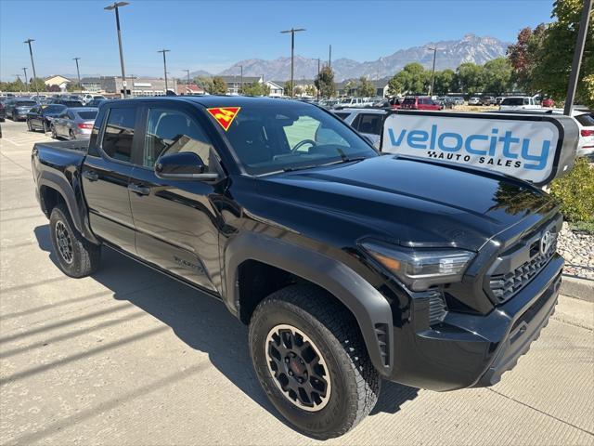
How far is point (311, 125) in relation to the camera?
3.54 meters

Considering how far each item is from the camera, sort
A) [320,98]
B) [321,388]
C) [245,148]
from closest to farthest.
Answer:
[321,388], [245,148], [320,98]

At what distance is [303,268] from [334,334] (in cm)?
36

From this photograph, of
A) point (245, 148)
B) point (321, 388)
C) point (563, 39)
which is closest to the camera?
point (321, 388)

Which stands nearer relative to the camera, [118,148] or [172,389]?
[172,389]

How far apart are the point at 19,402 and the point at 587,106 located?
13.1 meters

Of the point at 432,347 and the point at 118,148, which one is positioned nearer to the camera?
the point at 432,347

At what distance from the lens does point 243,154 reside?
2865 millimetres

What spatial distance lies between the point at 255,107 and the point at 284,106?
0.97 ft

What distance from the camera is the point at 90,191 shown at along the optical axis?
4082 millimetres

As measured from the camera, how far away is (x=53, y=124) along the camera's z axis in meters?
19.1

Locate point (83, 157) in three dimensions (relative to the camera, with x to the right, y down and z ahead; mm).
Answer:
(-2029, -621, 4246)

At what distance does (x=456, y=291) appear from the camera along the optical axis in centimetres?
200

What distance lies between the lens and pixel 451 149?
605cm

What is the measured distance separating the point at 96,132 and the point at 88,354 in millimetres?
1990

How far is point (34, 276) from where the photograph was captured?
4922 millimetres

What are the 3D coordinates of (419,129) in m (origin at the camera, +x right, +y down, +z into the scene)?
(1.75, -1.33, 6.38)

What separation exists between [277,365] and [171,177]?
1.31 m

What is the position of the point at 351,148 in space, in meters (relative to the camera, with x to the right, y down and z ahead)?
(0.43, -0.59, 3.52)

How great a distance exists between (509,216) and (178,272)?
7.25ft

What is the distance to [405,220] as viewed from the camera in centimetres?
209

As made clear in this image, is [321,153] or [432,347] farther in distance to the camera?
[321,153]

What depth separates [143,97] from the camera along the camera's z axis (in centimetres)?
375
